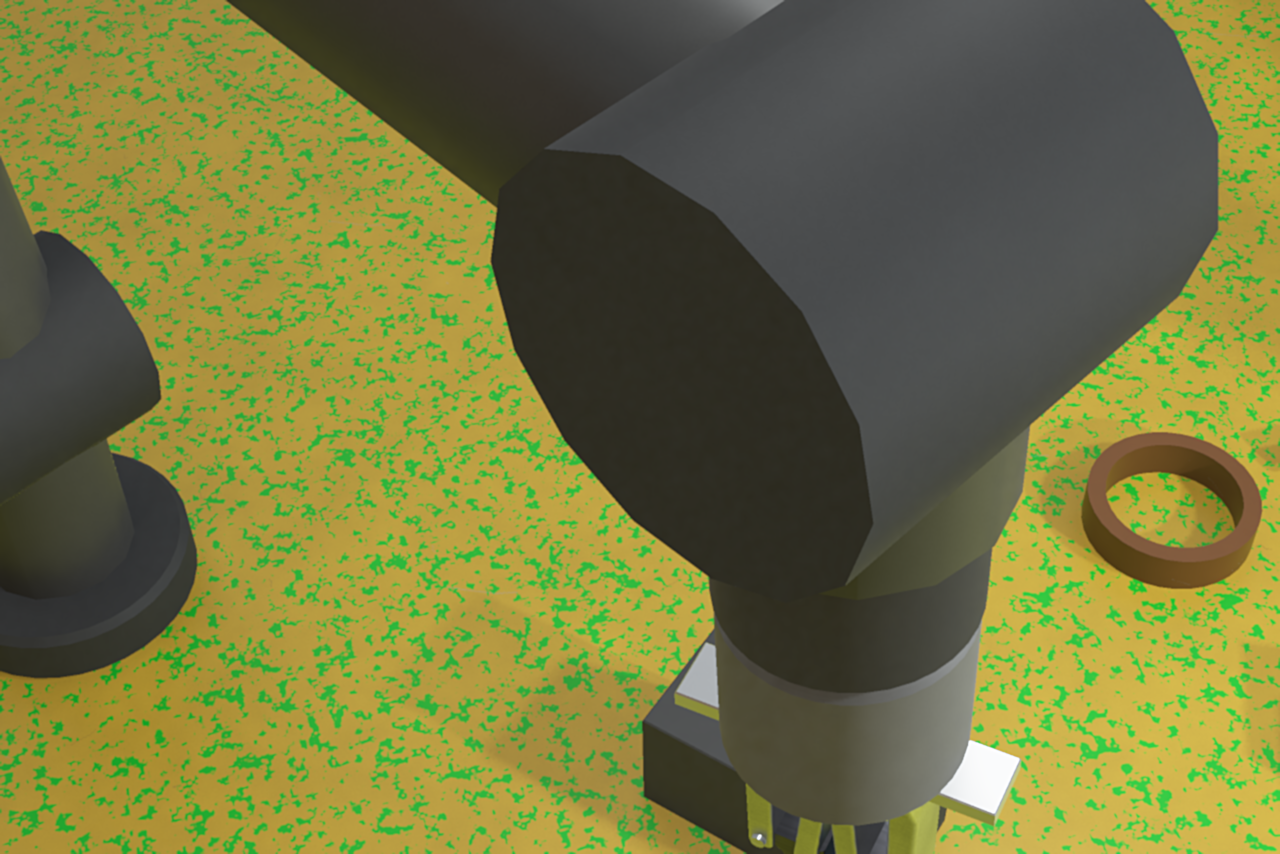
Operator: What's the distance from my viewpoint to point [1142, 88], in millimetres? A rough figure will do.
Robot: 402 mm.
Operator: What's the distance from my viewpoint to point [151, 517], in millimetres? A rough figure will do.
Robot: 1094 mm.
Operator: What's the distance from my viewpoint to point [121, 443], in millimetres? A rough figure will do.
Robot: 1180 mm.
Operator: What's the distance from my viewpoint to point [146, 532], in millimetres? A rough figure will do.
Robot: 1087 mm.
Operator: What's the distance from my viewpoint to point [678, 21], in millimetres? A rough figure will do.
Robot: 412 mm.
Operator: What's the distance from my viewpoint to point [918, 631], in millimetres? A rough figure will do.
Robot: 471 mm.
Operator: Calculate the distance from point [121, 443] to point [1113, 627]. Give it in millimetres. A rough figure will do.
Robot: 582 mm.
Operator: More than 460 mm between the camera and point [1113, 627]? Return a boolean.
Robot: True
